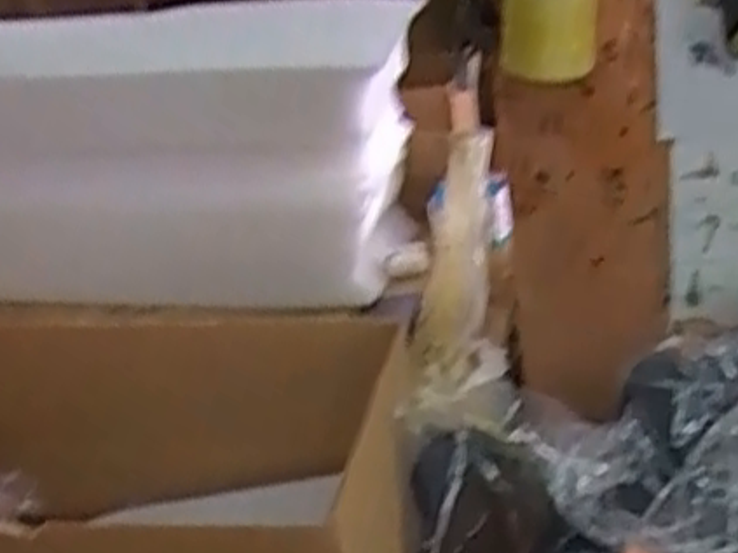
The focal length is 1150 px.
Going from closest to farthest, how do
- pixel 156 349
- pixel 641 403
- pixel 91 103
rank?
pixel 641 403, pixel 156 349, pixel 91 103

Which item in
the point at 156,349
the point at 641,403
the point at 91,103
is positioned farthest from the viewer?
the point at 91,103

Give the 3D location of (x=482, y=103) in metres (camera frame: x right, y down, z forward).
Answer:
(0.151, -0.230, 1.531)

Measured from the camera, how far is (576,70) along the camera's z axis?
40.99 inches

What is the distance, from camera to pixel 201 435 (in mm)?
1337

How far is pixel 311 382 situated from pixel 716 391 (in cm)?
41.6

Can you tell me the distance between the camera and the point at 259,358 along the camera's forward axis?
1.259 m

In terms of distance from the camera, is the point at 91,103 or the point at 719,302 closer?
the point at 719,302

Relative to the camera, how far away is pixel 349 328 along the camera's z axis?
3.778 feet

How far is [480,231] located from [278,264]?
0.303 m

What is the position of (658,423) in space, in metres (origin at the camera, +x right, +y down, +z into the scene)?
(0.270, 0.137, 1.064)

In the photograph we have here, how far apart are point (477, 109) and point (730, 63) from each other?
0.497 metres

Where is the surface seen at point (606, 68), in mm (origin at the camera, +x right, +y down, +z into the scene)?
(226, -197, 1086)

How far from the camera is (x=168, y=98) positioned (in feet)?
4.730

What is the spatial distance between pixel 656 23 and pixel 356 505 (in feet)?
1.799

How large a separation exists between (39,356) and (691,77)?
835 mm

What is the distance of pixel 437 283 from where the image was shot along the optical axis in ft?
4.766

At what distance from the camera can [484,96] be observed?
60.18 inches

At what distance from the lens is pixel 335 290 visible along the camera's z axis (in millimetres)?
1408

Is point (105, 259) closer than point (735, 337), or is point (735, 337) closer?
point (735, 337)

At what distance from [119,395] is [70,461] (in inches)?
4.74

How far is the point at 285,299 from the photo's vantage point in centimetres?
139.7

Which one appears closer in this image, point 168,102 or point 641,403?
point 641,403
